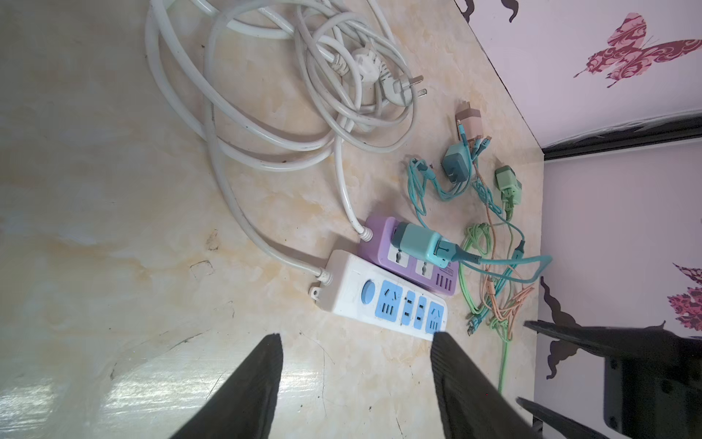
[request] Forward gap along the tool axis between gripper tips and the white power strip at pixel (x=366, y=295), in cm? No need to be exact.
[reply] 11 centimeters
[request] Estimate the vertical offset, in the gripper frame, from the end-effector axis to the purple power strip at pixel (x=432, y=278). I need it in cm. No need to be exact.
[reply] 12 centimeters down
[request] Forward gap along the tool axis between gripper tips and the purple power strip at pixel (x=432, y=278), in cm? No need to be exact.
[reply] 17 centimeters
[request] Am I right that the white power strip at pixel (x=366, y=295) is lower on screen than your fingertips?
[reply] no
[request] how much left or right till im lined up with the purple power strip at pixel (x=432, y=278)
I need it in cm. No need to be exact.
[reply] 10 centimeters right
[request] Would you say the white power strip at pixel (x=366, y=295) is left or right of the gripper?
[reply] right
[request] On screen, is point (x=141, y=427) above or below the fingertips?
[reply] below
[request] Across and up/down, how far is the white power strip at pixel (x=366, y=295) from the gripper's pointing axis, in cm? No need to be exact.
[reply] 1 centimeter right / 8 centimeters down
